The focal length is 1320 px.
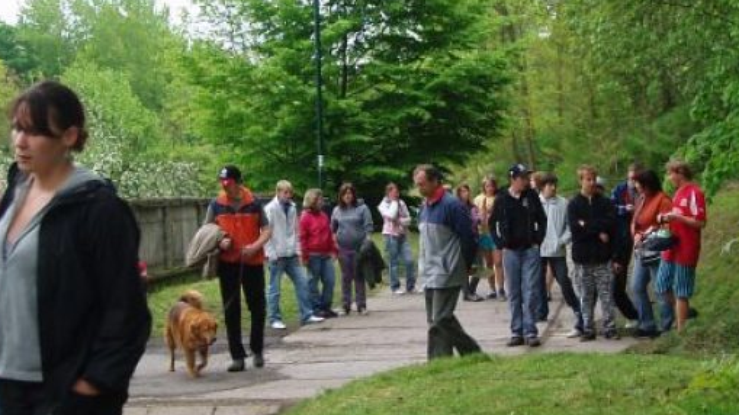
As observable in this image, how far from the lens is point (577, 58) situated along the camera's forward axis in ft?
130

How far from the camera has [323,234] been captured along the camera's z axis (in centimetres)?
1914

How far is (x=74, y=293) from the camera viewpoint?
436 cm

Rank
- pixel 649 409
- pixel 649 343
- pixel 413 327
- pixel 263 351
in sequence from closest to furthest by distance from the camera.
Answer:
pixel 649 409 < pixel 649 343 < pixel 263 351 < pixel 413 327

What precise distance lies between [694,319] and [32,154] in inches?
401

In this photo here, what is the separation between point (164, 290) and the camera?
22606 mm

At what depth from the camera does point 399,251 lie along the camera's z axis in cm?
2391

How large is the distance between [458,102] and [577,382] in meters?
35.7

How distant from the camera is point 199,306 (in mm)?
13688

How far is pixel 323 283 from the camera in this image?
65.0 ft

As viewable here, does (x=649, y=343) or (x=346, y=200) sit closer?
(x=649, y=343)

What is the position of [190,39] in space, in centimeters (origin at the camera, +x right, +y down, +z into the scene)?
(-675, -634, 4959)

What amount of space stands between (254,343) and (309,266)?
5.95m

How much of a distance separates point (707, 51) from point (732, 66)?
3.17 m

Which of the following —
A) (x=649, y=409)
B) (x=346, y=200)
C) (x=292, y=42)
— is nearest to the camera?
(x=649, y=409)

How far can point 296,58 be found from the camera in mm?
41458

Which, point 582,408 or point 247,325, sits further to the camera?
point 247,325

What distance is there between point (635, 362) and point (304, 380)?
14.8ft

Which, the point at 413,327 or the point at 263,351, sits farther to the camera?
the point at 413,327

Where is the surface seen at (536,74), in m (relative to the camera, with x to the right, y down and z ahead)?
(5.84, -4.65, 46.05)

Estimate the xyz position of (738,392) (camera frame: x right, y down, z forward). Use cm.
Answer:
(181, 91, 652)

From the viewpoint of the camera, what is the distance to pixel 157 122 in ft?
238

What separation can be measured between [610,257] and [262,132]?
1159 inches
